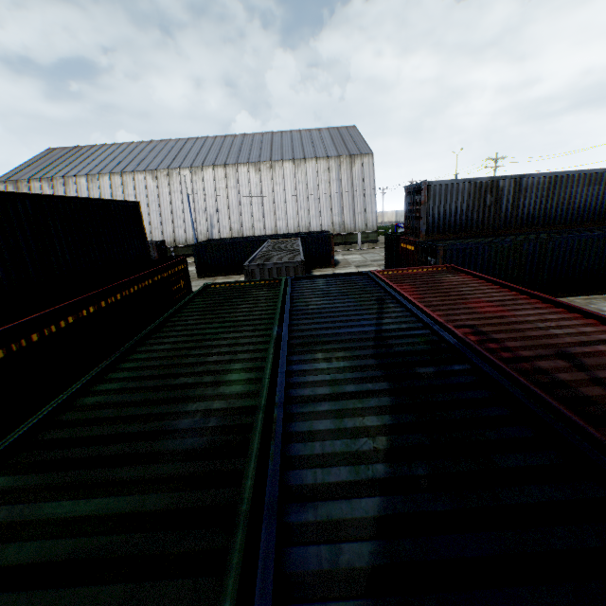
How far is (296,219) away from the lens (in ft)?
127

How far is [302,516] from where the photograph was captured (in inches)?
82.7

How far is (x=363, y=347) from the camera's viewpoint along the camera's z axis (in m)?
4.62

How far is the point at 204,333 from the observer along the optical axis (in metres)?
5.64

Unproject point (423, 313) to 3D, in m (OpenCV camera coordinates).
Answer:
(2.27, 0.21, 5.71)

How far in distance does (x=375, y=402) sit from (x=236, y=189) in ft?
129

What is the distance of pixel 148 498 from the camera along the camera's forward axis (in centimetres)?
233

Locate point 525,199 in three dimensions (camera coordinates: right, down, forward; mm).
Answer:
(11691, -5459, 15953)

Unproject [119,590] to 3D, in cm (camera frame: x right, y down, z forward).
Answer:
(-106, 166, 175)

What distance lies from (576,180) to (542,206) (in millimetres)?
2017

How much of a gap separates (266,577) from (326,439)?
1244mm

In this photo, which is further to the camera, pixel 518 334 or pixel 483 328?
pixel 483 328

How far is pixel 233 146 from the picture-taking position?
43219mm

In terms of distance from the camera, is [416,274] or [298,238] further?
[298,238]

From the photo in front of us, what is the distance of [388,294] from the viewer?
23.6 ft

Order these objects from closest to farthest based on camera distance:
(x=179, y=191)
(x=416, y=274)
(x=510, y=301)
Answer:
(x=510, y=301) → (x=416, y=274) → (x=179, y=191)

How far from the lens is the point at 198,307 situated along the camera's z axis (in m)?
7.36

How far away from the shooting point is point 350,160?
126 ft

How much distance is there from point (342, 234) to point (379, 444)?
124 feet

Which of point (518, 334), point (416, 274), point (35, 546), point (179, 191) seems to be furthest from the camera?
point (179, 191)

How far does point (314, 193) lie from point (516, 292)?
3482 cm

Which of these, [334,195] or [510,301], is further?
[334,195]

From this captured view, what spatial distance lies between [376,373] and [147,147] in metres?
53.5
